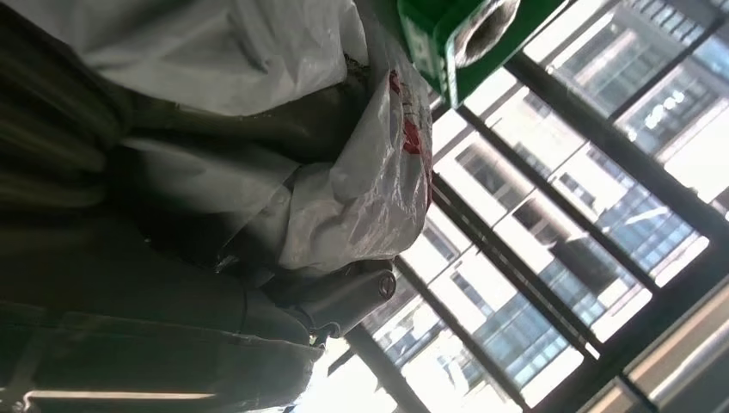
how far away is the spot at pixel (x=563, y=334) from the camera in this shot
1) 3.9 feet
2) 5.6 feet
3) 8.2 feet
3
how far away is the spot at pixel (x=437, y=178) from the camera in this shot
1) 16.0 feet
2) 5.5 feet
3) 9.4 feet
3
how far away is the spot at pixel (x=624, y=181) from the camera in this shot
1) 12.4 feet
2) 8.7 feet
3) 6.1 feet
2
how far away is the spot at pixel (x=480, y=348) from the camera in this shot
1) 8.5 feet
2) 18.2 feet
1
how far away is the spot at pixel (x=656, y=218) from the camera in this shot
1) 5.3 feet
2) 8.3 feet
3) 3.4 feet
2
